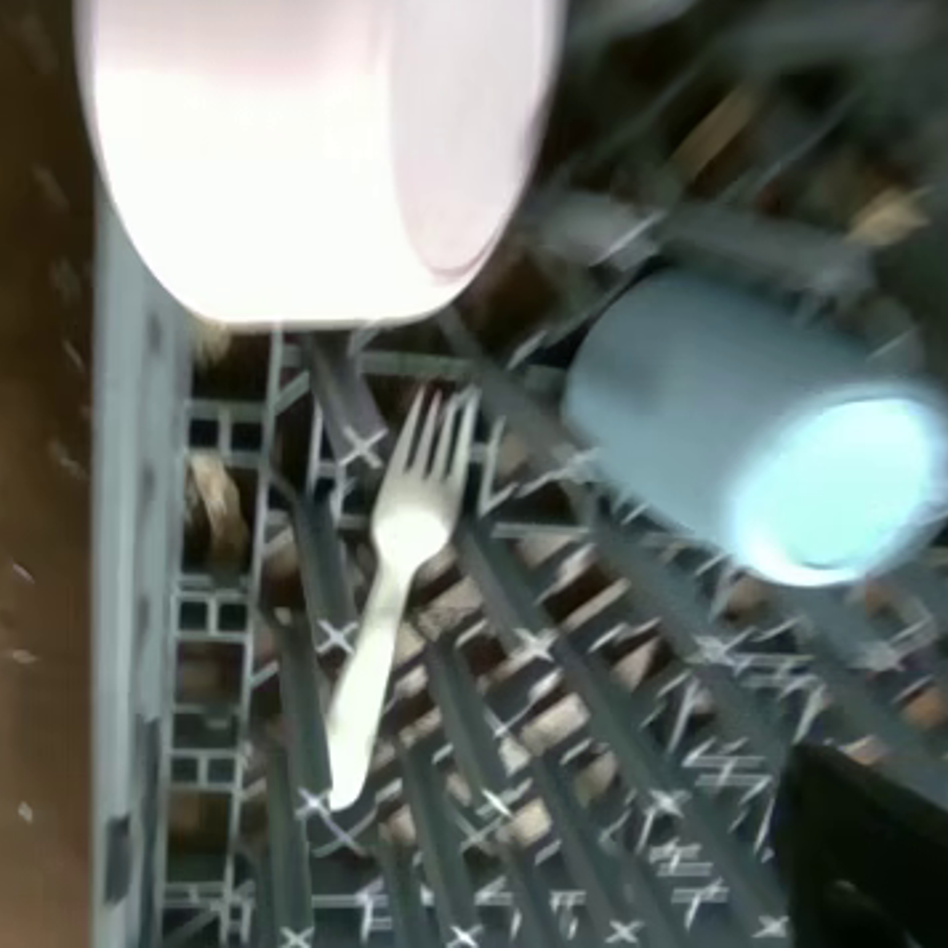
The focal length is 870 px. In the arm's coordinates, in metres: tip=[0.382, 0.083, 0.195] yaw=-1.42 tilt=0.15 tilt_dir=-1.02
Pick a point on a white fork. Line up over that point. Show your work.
White fork: at (416, 509)
Where the gripper would land: (267, 358)
Gap right in the picture ≈ 0.045 m
Gap up in the picture ≈ -0.047 m
Picture right, in the arm's axes = (cos(yaw), sin(yaw)) = (cos(-1.42), sin(-1.42)) = (0.150, -0.989)
Picture up, in the arm's axes = (-sin(yaw), cos(yaw)) = (0.989, 0.150)
Move = gap right × picture right + gap up × picture up = 0.045 × (0.150, -0.989) + (-0.047) × (0.989, 0.150) = (-0.040, -0.052) m
New position = tip + move = (0.382, 0.083) + (-0.040, -0.052) = (0.342, 0.031) m
Distance to move = √((-0.040)² + (-0.052)²) = 0.066 m
Lined up already (within 0.02 m)? 0.066 ≥ 0.02, so no
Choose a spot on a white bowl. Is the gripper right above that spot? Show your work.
White bowl: at (315, 118)
Where the gripper would land: (267, 358)
Gap right in the picture ≈ 0.005 m
Gap up in the picture ≈ 0.069 m
Picture right, in the arm's axes = (cos(yaw), sin(yaw)) = (cos(-1.42), sin(-1.42)) = (0.150, -0.989)
Picture up, in the arm's axes = (-sin(yaw), cos(yaw)) = (0.989, 0.150)
Move = gap right × picture right + gap up × picture up = 0.005 × (0.150, -0.989) + 0.069 × (0.989, 0.150) = (0.069, 0.005) m
New position = tip + move = (0.382, 0.083) + (0.069, 0.005) = (0.451, 0.088) m
Distance to move = √(0.069² + 0.005²) = 0.069 m
Lined up (within 0.02 m)? 0.069 ≥ 0.02, so no
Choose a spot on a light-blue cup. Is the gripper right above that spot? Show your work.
Light-blue cup: at (784, 446)
Where the gripper would land: (267, 358)
Gap right in the picture ≈ 0.113 m
Gap up in the picture ≈ 0.000 m
Picture right, in the arm's axes = (cos(yaw), sin(yaw)) = (cos(-1.42), sin(-1.42)) = (0.150, -0.989)
Picture up, in the arm's axes = (-sin(yaw), cos(yaw)) = (0.989, 0.150)
Move = gap right × picture right + gap up × picture up = 0.113 × (0.150, -0.989) + 0.000 × (0.989, 0.150) = (0.017, -0.112) m
New position = tip + move = (0.382, 0.083) + (0.017, -0.112) = (0.399, -0.029) m
Distance to move = √(0.017² + (-0.112)²) = 0.113 m
Lined up (within 0.02 m)? 0.113 ≥ 0.02, so no
